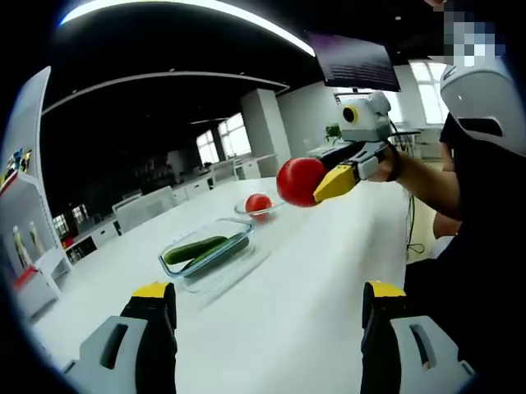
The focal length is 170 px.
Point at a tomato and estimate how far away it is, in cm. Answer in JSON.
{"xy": [300, 176], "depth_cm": 19.1}
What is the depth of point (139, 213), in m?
0.91
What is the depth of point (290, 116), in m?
4.77
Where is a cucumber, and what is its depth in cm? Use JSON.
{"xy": [186, 252], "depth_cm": 30.2}
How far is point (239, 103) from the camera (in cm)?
440.8
